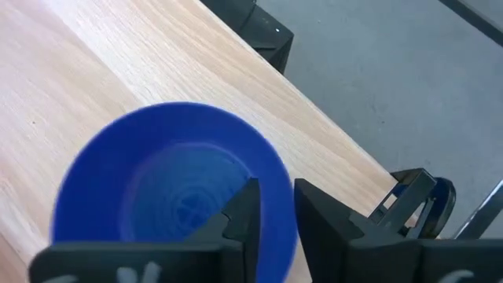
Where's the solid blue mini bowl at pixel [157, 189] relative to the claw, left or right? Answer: Left.
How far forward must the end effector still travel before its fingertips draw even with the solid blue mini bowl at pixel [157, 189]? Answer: 3.1 cm.
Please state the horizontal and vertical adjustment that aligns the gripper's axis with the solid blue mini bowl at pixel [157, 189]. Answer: Left by 6.5 cm, down by 2.0 cm.
